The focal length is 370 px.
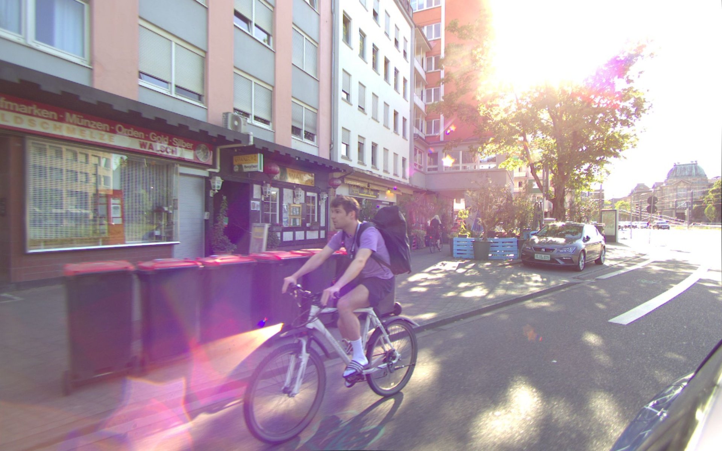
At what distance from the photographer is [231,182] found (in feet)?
43.5

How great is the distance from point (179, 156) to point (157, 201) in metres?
1.35

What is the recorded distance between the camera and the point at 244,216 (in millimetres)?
13091

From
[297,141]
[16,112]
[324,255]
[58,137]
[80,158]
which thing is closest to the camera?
[324,255]

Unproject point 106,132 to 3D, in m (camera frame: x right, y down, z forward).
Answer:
(-5.67, -1.95, 8.48)

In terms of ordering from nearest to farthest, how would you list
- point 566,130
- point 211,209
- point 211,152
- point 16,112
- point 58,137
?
point 16,112 < point 58,137 < point 211,152 < point 211,209 < point 566,130

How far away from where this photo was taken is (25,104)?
7130 mm

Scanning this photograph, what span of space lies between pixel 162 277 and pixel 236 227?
9.86m

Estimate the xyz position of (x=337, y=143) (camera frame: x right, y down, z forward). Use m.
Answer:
(-0.94, -3.68, 18.40)

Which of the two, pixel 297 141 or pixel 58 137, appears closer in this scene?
pixel 58 137

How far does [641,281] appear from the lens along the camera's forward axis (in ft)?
30.4

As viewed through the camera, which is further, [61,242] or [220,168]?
[220,168]

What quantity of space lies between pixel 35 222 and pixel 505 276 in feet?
35.4

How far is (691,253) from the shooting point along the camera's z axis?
1745cm

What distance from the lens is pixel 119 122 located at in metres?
8.73

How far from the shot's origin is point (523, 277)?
9289 millimetres

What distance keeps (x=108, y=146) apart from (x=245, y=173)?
15.2ft

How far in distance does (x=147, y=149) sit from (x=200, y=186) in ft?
6.81

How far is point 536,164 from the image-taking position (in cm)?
2050

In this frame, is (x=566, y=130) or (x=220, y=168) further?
(x=566, y=130)

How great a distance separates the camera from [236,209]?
1324 centimetres

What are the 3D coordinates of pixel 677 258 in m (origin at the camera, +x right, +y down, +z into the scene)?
(12.81, 1.43, 14.86)

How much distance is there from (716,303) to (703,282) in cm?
301
